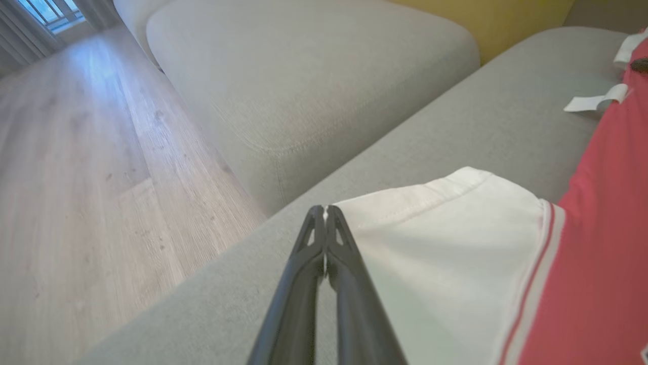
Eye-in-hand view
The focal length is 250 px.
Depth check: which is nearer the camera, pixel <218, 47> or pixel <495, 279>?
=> Pixel <495, 279>
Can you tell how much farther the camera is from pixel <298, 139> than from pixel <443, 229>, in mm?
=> 188 mm
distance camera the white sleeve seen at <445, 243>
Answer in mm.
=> 195 mm
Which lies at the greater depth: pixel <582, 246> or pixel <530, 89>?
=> Pixel <530, 89>
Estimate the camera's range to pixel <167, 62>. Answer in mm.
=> 710 mm
